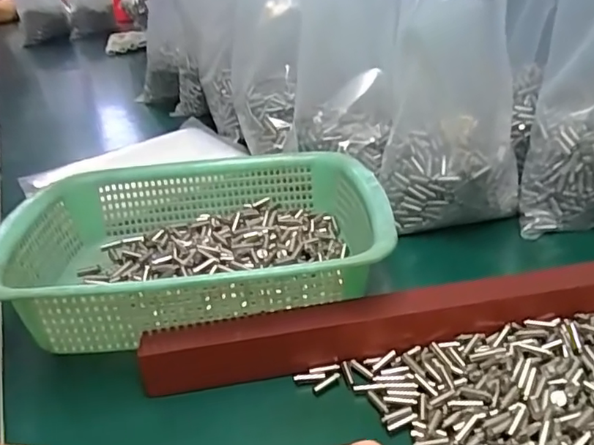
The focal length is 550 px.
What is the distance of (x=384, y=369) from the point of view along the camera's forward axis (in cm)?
37.8

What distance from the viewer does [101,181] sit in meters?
0.538

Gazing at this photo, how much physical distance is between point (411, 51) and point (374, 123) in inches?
3.50

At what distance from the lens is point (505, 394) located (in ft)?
1.101

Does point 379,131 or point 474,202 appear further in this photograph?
point 379,131

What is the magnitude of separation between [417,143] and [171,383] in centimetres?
30.8

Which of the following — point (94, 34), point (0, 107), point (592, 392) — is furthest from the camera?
point (0, 107)

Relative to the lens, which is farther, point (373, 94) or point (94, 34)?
point (94, 34)

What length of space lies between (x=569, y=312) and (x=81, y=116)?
4.883 ft

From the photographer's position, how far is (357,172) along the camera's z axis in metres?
0.504

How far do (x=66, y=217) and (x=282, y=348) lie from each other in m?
0.259

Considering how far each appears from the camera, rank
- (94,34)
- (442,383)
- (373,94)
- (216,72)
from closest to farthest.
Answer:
(442,383) → (373,94) → (216,72) → (94,34)

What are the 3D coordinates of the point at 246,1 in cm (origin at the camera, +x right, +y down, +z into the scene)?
(-6.6, -29.1, 73.1)

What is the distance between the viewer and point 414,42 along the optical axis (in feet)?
1.712

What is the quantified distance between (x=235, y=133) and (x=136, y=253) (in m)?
0.320

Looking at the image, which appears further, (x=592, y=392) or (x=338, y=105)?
(x=338, y=105)

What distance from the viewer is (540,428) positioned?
11.99 inches

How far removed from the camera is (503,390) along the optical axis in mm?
339

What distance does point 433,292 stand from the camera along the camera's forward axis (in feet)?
1.281

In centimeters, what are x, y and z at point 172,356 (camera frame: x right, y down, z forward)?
(-8.2, 8.8, 36.6)

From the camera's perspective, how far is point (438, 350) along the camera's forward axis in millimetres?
382

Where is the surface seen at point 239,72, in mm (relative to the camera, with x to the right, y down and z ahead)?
(-80, -210, 775)

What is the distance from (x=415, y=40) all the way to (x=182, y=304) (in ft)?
1.078
